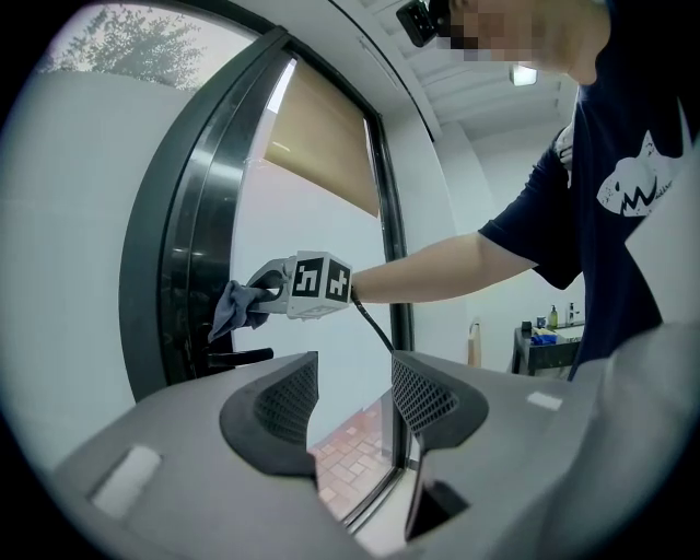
Looking through the camera, the cloth at pixel (235, 308) is about 233 millimetres away.
In this image, the depth of the spot at (247, 159) is roughly 316 millimetres.
The distance between the lens and the spot at (398, 273) is 258 millimetres.
